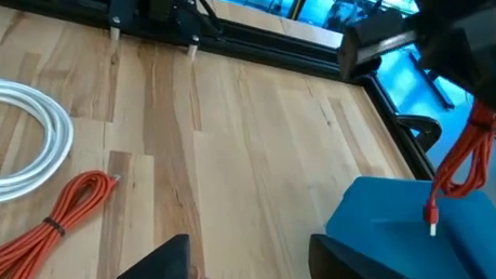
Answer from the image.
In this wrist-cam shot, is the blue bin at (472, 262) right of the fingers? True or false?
true
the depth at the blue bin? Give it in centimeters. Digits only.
39.3
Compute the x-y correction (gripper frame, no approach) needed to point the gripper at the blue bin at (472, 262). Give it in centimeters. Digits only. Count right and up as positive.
27.4, -16.1
